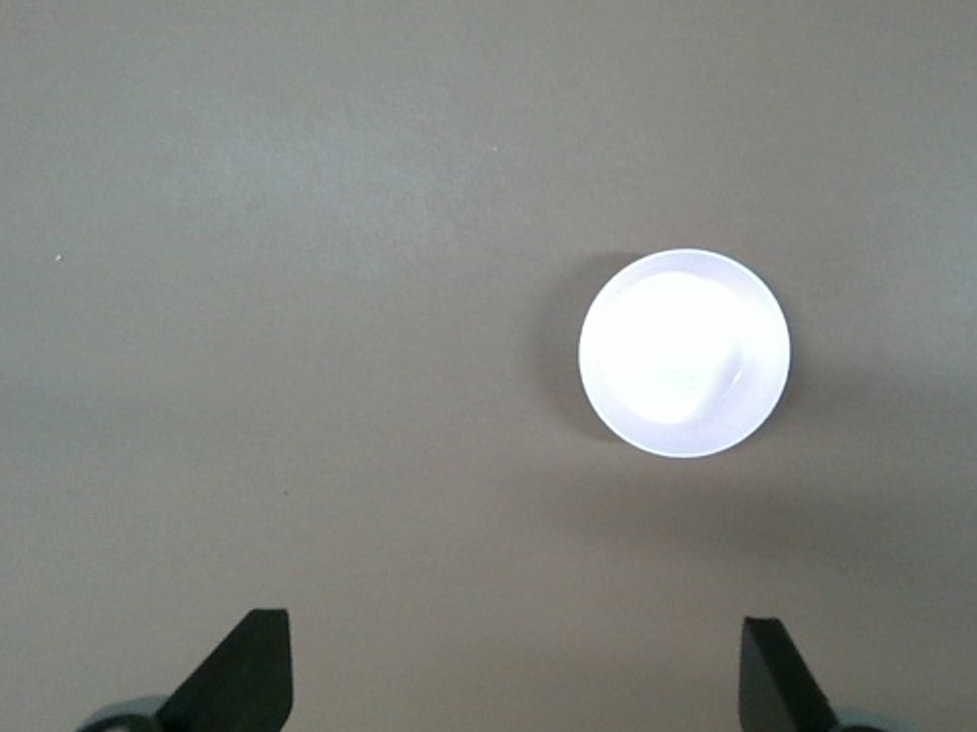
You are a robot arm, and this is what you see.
how far left-right is the white bowl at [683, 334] relative to the hand
Report lengths in inches. Positive means right. -> +3.2
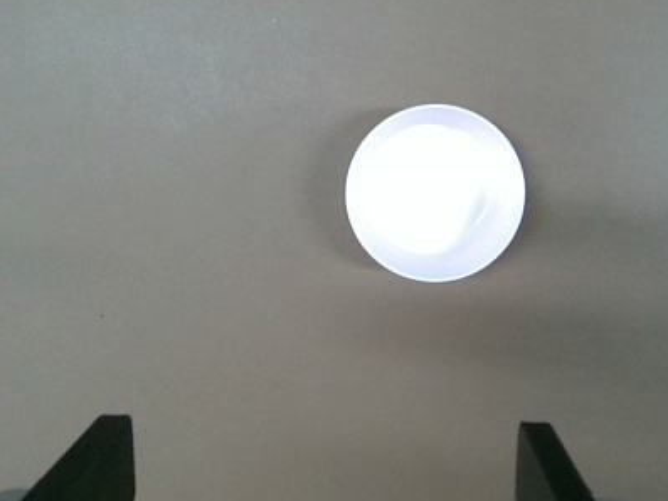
how far left-right is the white bowl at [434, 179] relative to the hand
Report lengths in inches. Count right as positive. -> +2.3
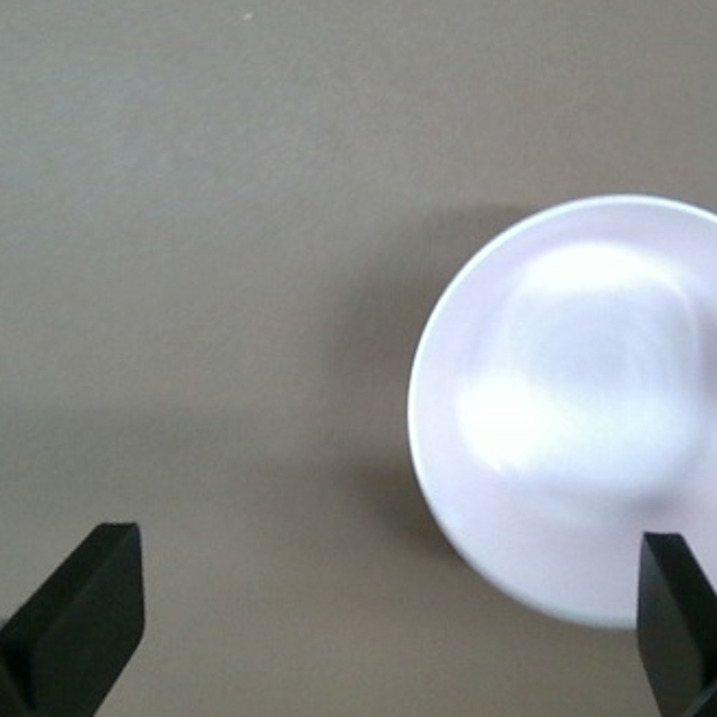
how far left-right is the white bowl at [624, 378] relative to the hand
Report lengths in inches. Positive means right. -> +2.6
